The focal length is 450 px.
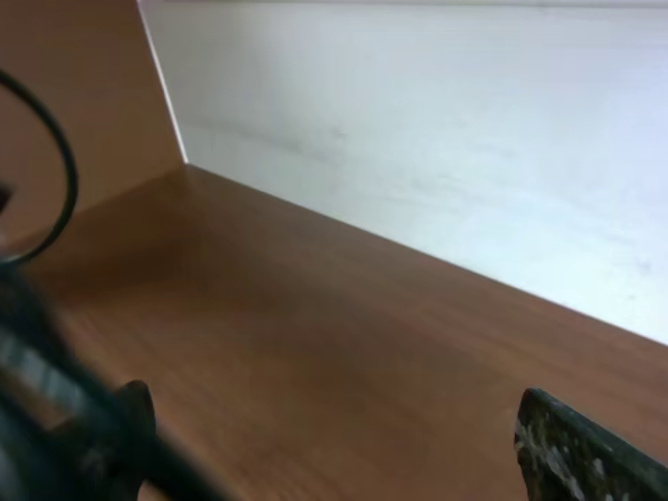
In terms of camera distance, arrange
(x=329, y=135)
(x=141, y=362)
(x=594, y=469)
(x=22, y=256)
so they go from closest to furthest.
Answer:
(x=594, y=469) < (x=141, y=362) < (x=329, y=135) < (x=22, y=256)

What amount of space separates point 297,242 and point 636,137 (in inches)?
20.28

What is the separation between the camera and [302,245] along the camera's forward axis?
0.784 metres

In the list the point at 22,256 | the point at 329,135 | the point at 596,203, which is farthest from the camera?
the point at 22,256

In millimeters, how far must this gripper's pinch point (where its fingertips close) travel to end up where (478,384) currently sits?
474

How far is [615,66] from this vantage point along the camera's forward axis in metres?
0.435

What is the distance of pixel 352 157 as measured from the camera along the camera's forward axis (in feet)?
2.407

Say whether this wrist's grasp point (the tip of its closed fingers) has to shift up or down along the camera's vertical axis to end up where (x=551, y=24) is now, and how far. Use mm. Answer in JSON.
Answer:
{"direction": "up", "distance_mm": 265}

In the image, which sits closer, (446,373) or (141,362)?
(446,373)

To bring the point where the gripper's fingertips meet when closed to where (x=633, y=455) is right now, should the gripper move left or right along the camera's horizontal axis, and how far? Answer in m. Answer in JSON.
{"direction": "right", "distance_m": 0.043}

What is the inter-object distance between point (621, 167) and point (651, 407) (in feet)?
0.847

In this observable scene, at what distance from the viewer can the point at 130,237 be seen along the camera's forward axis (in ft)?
2.824

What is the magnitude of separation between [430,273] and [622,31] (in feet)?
1.264

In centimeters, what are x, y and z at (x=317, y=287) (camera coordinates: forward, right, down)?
(68.9, -2.4, 5.6)

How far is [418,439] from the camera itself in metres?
0.475

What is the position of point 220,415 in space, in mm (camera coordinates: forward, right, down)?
(523, -131, 190)

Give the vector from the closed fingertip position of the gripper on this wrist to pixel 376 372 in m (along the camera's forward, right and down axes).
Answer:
(0.456, 0.051, 0.114)

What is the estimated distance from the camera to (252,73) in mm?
790

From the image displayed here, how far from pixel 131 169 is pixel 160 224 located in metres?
0.209

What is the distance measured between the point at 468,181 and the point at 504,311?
7.20 inches

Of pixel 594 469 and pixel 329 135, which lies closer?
pixel 594 469

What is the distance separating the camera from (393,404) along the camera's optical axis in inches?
20.18

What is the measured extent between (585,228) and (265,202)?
0.591 m

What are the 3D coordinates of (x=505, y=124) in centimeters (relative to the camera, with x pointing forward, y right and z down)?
(53.7, 20.6, -15.1)

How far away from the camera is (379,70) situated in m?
0.617

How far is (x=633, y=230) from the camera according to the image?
1.639ft

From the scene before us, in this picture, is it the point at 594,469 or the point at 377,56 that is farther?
the point at 377,56
